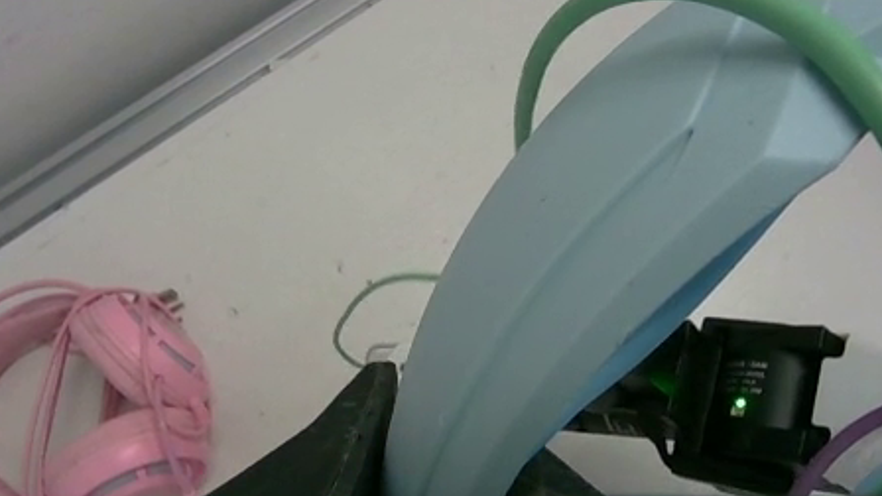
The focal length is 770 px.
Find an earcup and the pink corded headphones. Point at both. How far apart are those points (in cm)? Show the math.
Earcup: pixel (107, 325), depth ~ 49.0 cm
Pink corded headphones: pixel (142, 461), depth ~ 47.4 cm
Gap across the image ~ 8.8 cm
Depth gap = 49.0 - 47.4 = 1.6 cm
Straight-line distance = sqrt(gap across the image**2 + depth gap**2) = sqrt(8.8**2 + 1.6**2) = 8.9 cm
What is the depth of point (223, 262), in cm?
61.1
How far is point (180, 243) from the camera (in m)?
0.615
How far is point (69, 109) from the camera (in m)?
0.647
